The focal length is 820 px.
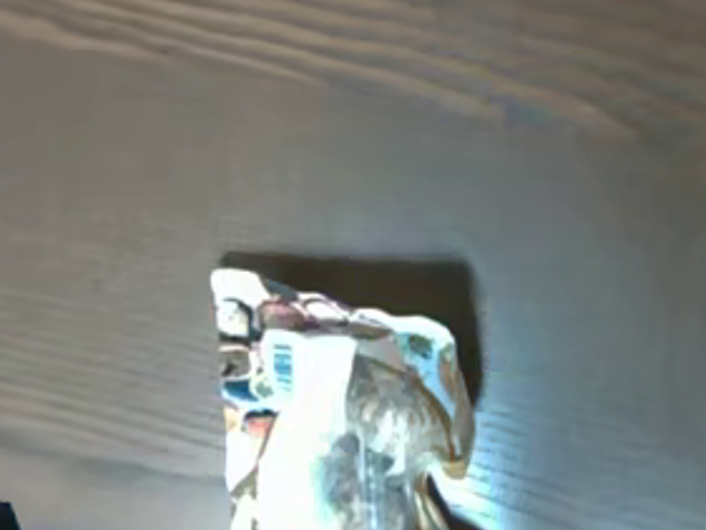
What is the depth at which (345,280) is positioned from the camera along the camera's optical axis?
0.374m

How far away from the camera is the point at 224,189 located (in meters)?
0.377

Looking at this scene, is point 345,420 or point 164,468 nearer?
point 345,420

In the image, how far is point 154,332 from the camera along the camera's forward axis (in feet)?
1.284

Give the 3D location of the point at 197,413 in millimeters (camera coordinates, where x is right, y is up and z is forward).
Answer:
(-73, -70, 393)

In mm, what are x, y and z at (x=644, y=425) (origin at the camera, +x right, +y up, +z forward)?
(132, -73, 360)

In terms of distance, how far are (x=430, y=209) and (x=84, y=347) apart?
17.8cm

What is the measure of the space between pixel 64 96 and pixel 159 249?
8.2cm

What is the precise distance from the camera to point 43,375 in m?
0.403

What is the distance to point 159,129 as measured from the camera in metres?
0.378

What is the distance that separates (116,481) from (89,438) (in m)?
0.025

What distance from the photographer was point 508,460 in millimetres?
372

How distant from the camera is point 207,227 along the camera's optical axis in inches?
14.99

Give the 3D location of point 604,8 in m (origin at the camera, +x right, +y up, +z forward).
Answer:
(0.107, 0.109, 0.340)

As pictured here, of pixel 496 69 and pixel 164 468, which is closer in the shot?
pixel 496 69

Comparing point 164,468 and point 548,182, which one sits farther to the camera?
point 164,468

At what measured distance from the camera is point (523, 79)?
0.349 m

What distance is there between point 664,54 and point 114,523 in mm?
337

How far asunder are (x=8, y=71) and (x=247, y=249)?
0.137m

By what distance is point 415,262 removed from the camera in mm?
367

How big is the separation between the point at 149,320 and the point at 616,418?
22.0cm
